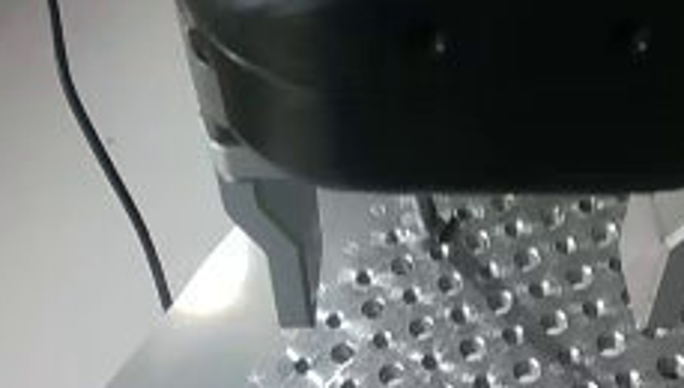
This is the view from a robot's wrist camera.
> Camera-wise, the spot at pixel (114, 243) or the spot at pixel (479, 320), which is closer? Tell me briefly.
The spot at pixel (479, 320), by the look of it.
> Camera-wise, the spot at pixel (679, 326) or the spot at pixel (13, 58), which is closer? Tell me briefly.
The spot at pixel (679, 326), by the look of it.
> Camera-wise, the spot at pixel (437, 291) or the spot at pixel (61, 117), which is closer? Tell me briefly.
The spot at pixel (437, 291), by the look of it.
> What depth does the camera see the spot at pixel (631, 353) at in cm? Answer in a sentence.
I'd estimate 27.7 centimeters.
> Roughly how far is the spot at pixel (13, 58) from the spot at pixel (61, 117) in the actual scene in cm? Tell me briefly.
About 23.3 centimeters, straight-line.
